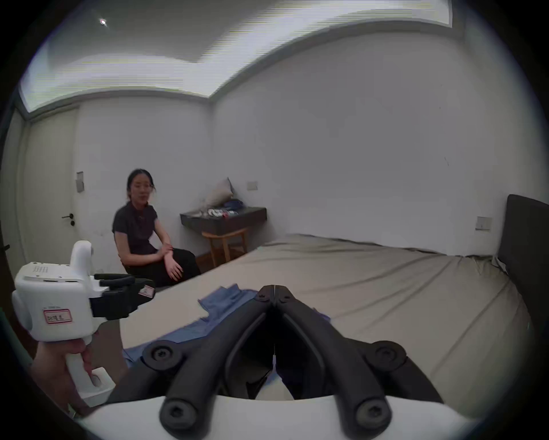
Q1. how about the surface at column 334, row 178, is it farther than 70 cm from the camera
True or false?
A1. True.

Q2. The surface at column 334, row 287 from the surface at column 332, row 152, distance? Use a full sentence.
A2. The Euclidean distance from the surface at column 334, row 287 to the surface at column 332, row 152 measures 98.4 cm.

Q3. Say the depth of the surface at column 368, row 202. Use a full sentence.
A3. Seen from the camera, the surface at column 368, row 202 lies at a depth of 108.2 cm.

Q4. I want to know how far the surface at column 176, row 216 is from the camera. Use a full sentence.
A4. The distance between the lens and the surface at column 176, row 216 is 187.8 cm.

